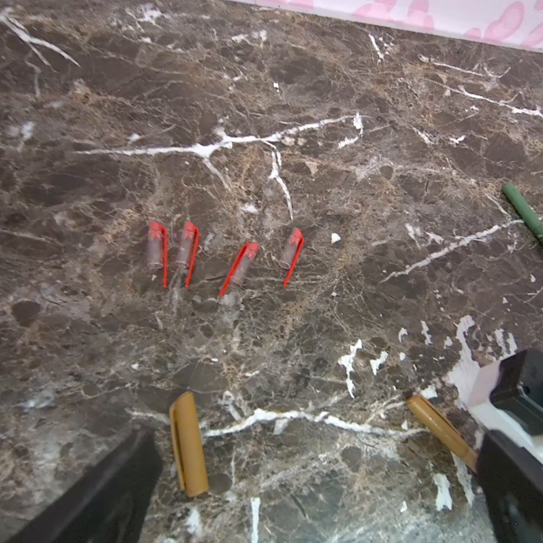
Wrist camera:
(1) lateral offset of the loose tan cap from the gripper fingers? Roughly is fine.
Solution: left by 8 centimeters
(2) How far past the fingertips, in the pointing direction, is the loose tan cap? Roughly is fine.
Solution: approx. 8 centimeters
